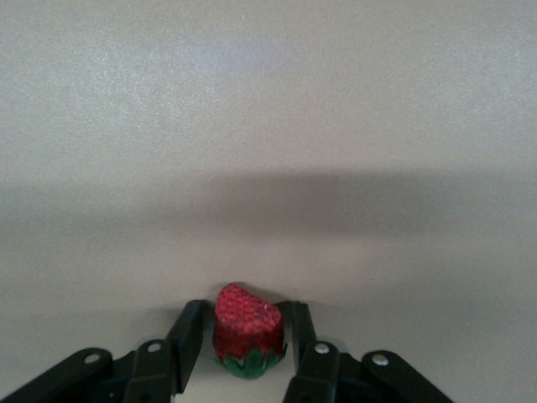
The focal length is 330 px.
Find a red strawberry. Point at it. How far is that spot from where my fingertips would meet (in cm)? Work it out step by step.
Where the fingertips would meet: at (249, 321), depth: about 16.4 cm
Red strawberry: at (248, 344), depth: about 12.9 cm
Forward = object depth - fingertip depth = 12.9 - 16.4 = -3.5 cm
Right of the fingertips: about 0.2 cm
Down from the fingertips: about -0.3 cm
Straight-line distance = sqrt(forward^2 + right^2 + down^2) = sqrt((-3.5)^2 + 0.2^2 + (-0.3)^2) = 3.5 cm
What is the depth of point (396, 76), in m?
0.14
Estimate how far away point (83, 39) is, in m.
0.13
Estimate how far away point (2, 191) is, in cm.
14.4
